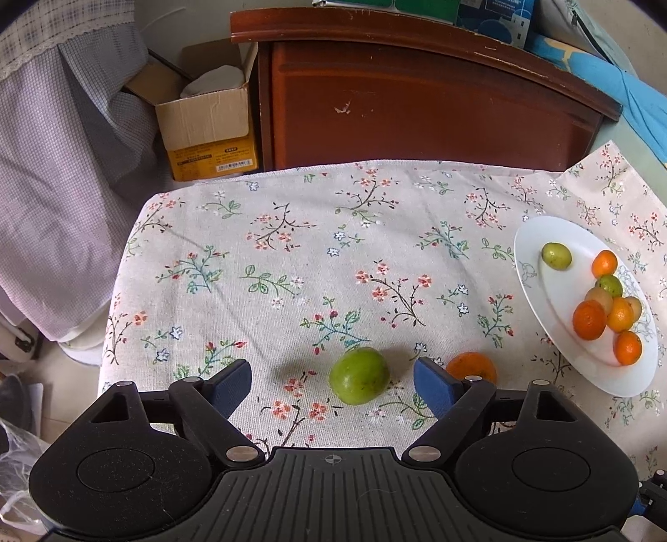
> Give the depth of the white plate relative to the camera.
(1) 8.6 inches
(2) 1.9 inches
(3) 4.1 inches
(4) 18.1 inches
(1)
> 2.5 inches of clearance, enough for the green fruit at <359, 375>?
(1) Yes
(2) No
(1)
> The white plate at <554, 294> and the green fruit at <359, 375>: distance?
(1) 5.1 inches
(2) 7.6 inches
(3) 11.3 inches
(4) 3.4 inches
(2)
